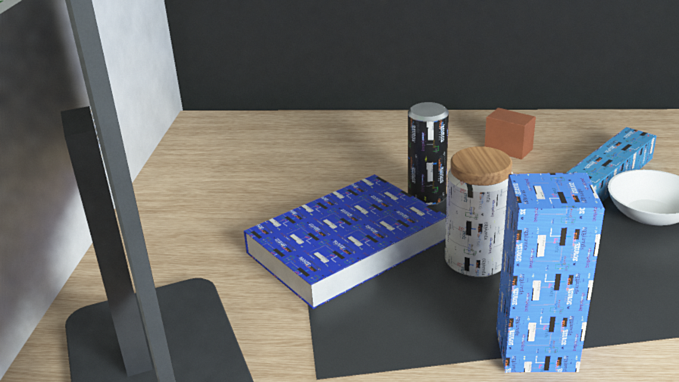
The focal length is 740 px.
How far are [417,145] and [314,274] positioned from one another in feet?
0.787

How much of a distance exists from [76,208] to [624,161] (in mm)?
728

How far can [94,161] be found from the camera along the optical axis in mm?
631

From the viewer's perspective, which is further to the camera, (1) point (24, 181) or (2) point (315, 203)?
(2) point (315, 203)

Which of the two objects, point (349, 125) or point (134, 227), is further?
point (349, 125)

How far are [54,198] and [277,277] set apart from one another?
0.279 meters

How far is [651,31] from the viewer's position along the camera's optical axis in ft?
4.044

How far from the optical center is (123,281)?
69.6cm

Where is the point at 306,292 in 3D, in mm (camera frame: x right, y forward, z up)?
(-37, 843, -116)

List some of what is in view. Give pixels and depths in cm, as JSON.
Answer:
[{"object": "block", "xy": [510, 133], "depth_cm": 110.7}, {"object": "box", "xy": [547, 270], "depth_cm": 67.4}, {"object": "can", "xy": [427, 151], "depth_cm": 96.8}, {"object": "bowl", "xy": [646, 195], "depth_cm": 99.7}]

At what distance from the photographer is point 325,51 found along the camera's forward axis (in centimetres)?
130.7

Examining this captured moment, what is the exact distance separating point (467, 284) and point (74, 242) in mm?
487

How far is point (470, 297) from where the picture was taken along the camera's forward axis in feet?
2.767

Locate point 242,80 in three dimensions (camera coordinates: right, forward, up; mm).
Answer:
(-177, 1351, 200)

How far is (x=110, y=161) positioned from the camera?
0.336 metres

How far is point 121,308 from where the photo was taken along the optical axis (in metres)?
0.709

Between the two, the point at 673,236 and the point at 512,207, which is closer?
the point at 512,207

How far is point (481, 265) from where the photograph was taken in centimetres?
85.8
